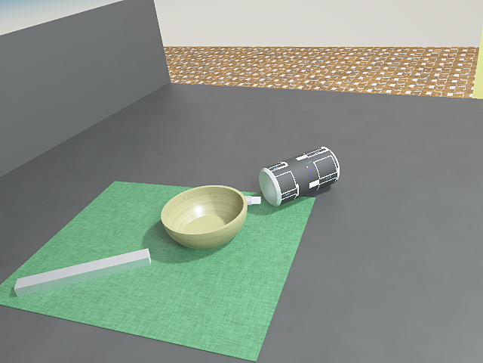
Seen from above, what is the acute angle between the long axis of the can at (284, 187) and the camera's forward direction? 66°
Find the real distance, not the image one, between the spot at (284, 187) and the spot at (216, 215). 12.0 cm
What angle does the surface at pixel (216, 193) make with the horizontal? 77°
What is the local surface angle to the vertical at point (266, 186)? 0°
